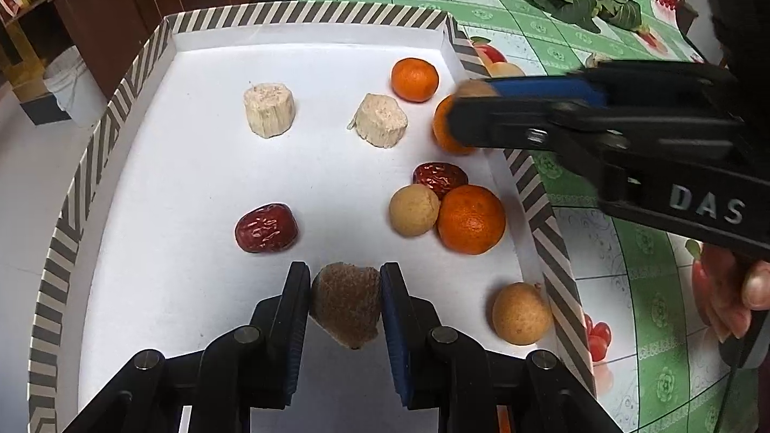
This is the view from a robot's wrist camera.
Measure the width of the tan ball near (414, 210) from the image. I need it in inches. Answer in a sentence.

To fit around the tan ball near (414, 210), the fingers should spread 0.9 inches.

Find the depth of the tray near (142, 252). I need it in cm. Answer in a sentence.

From the viewpoint of this photo, the tray near (142, 252) is 14.4 centimetres away.

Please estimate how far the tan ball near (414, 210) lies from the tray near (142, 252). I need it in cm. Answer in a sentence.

The actual distance between the tan ball near (414, 210) and the tray near (142, 252) is close to 13.5 centimetres.

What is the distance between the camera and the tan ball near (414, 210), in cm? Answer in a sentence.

The tan ball near (414, 210) is at a depth of 14.4 centimetres.

